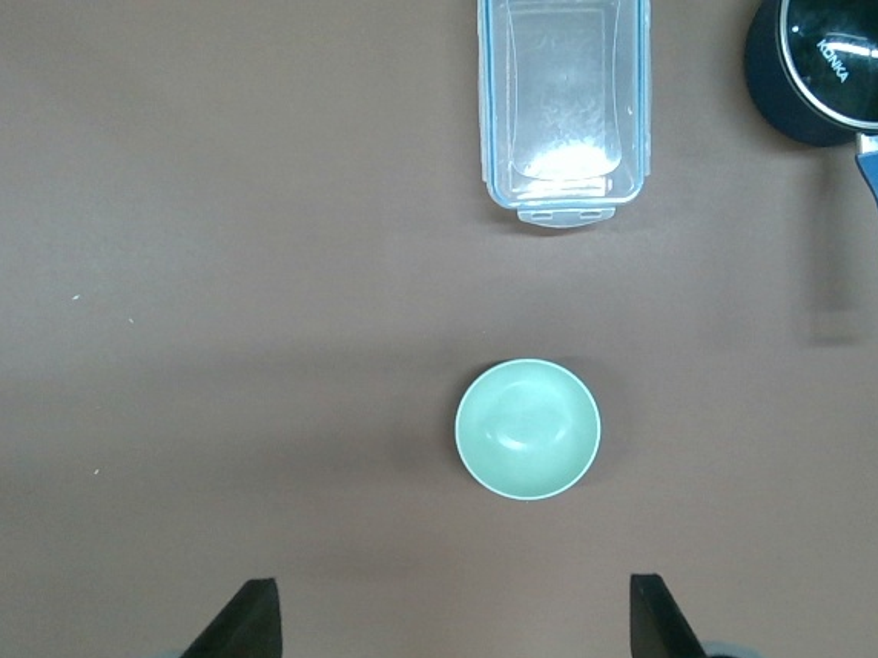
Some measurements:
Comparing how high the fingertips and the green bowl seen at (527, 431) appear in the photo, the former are lower.
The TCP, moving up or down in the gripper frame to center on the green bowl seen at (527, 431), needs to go 5 cm down.
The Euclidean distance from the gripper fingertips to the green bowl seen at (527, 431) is 44 cm.
